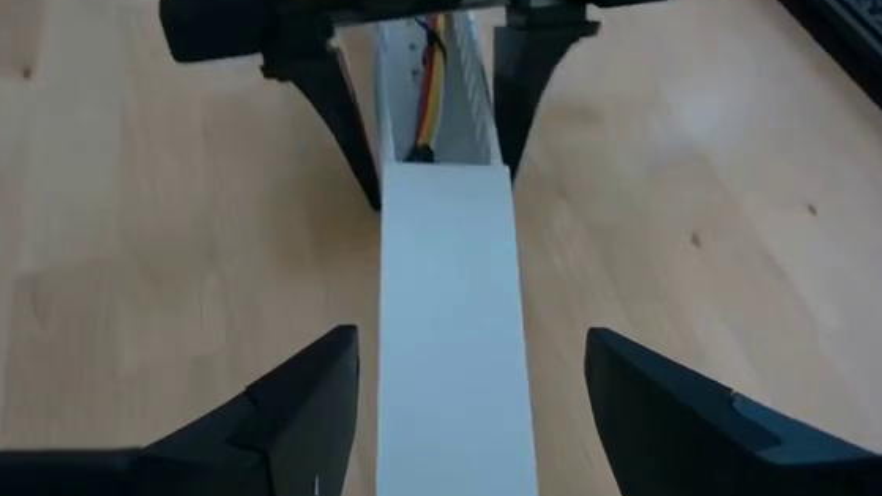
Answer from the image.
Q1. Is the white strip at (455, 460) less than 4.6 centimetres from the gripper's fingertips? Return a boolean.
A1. false

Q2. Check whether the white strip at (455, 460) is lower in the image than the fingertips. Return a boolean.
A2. true

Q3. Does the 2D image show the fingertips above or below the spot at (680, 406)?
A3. above

